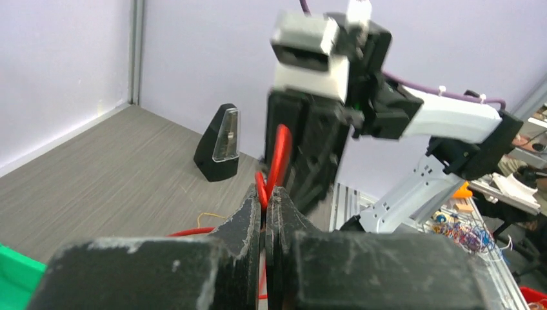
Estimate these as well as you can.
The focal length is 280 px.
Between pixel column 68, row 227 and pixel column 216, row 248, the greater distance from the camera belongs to pixel column 68, row 227.
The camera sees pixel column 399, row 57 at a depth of 678mm.
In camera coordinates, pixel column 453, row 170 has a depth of 461mm.
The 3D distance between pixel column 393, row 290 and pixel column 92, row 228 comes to 649mm.
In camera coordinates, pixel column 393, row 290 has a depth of 30mm.
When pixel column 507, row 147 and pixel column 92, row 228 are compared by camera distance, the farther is pixel column 92, row 228.
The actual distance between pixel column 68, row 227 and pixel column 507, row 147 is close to 772mm.
